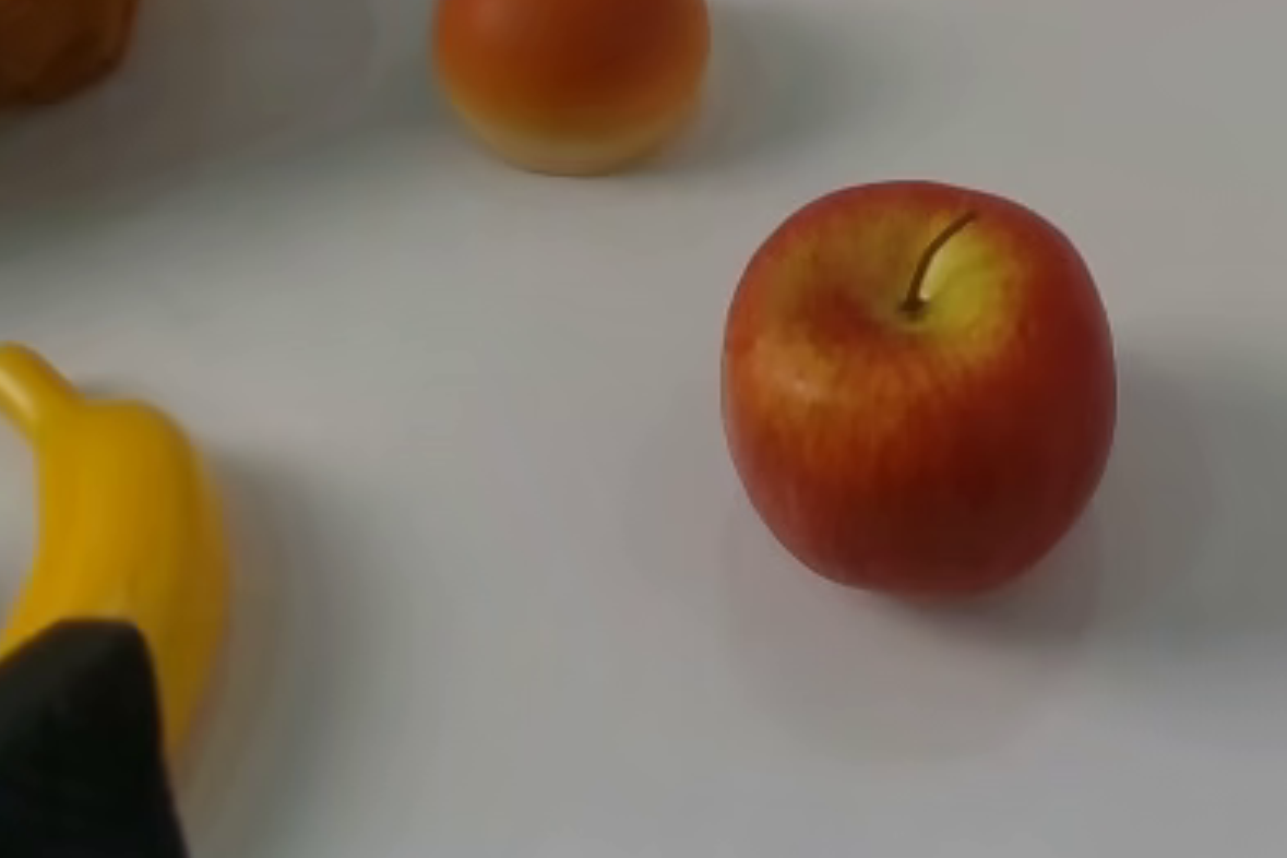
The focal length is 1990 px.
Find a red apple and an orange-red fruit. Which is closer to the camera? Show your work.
Red apple: at (918, 335), depth ≈ 37.2 cm
Orange-red fruit: at (568, 11), depth ≈ 45.5 cm
Depths: 37.2 < 45.5
Closer to the camera: red apple
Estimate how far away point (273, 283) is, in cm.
46.3
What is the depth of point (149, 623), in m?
0.366
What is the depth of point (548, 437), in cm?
43.4
